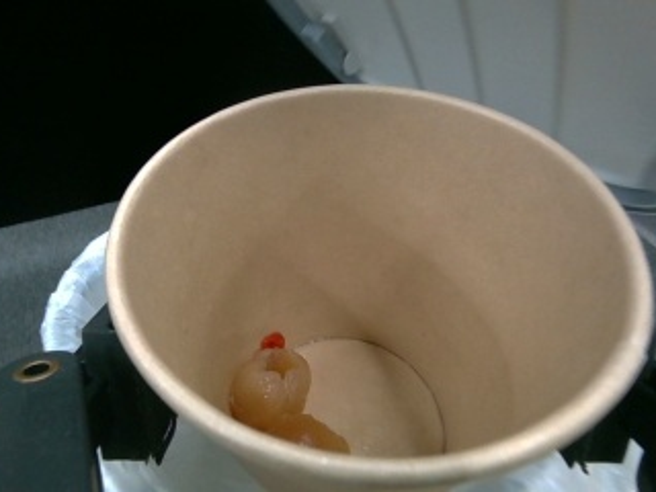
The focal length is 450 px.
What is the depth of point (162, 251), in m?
0.086
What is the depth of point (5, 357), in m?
1.234
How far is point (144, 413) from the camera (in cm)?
7.4
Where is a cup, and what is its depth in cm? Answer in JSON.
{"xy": [363, 220], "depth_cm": 13.9}
